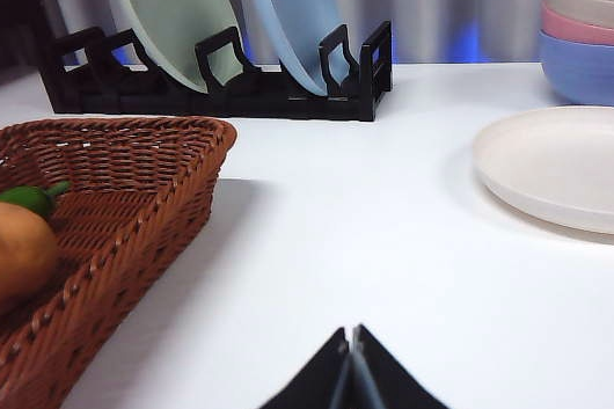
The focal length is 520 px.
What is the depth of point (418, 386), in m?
0.098
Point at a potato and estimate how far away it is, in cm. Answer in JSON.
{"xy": [8, 260], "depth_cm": 26.9}
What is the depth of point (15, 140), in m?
0.407
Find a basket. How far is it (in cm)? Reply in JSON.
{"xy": [123, 194], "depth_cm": 41.3}
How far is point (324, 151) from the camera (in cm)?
50.2
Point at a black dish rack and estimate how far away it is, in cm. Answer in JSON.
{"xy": [216, 79], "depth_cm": 59.0}
